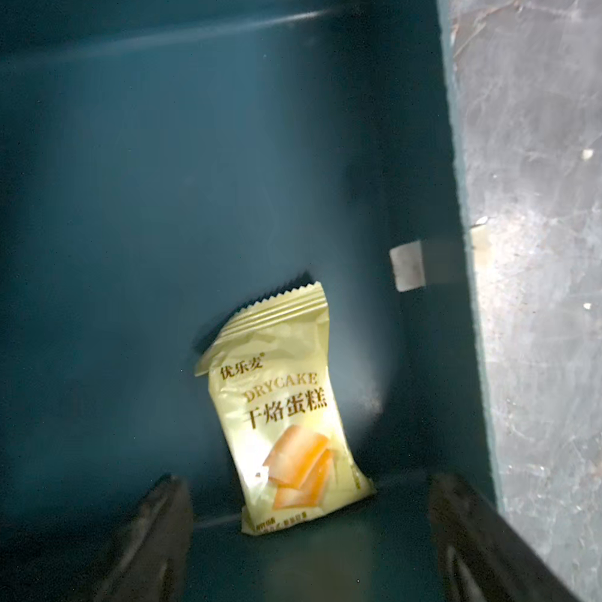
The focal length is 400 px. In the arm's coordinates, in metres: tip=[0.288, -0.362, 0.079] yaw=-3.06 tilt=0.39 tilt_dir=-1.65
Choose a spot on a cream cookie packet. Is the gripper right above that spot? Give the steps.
Cream cookie packet: at (285, 415)
Where the gripper would land: (300, 394)
Gap right in the image: about -0.006 m
Gap up in the image: about -0.008 m
Image right, in the arm's axes = (cos(yaw), sin(yaw)) = (cos(-3.06), sin(-3.06)) = (-0.997, -0.082)
Image up, in the arm's axes = (-sin(yaw), cos(yaw)) = (0.082, -0.997)
Move = gap right * image right + gap up * image up = -0.006 * (-0.997, -0.082) + (-0.008) * (0.082, -0.997) = (0.005, 0.008) m
Goal = tip + move = (0.288, -0.362) + (0.005, 0.008) = (0.293, -0.354) m
Length of the move = sqrt(0.005^2 + 0.008^2) = 0.009 m
Lined up (within 0.02 m)? 0.009 < 0.02, so yes
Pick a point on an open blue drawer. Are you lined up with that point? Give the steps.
Open blue drawer: at (50, 179)
Where the gripper would land: (300, 394)
Gap right in the image: about -0.091 m
Gap up in the image: about 0.076 m
Image right, in the arm's axes = (cos(yaw), sin(yaw)) = (cos(-3.06), sin(-3.06)) = (-0.997, -0.082)
Image up, in the arm's axes = (-sin(yaw), cos(yaw)) = (0.082, -0.997)
Move = gap right * image right + gap up * image up = -0.091 * (-0.997, -0.082) + 0.076 * (0.082, -0.997) = (0.097, -0.068) m
Goal = tip + move = (0.288, -0.362) + (0.097, -0.068) = (0.385, -0.430) m
Length of the move = sqrt(0.097^2 + (-0.068)^2) = 0.118 m
Lined up (within 0.02 m)? 0.118 >= 0.02, so no
